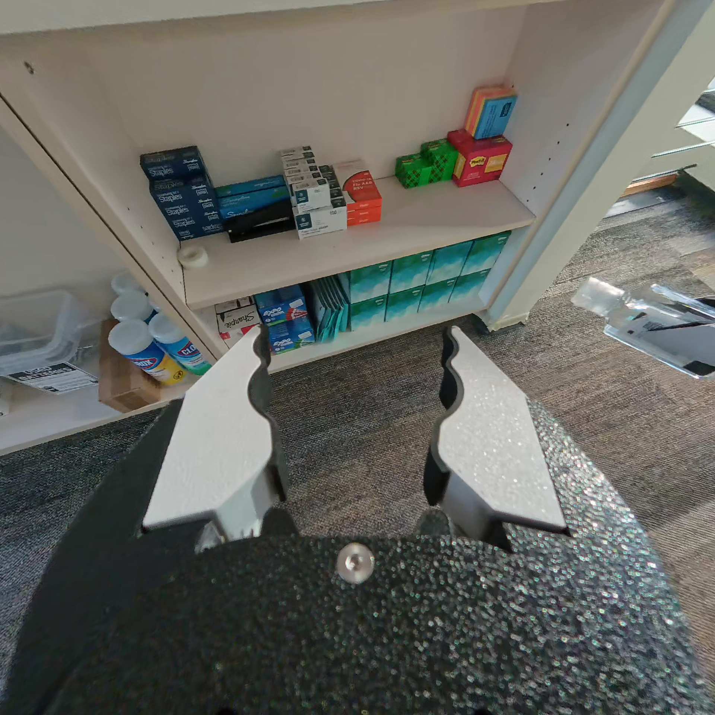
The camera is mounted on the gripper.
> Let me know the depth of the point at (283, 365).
902 mm
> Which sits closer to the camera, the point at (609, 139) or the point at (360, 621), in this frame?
the point at (360, 621)
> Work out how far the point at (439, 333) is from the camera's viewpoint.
1098 mm
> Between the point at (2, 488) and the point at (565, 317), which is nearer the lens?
the point at (2, 488)
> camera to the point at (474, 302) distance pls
1030 mm
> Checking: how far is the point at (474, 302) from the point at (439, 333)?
160 mm
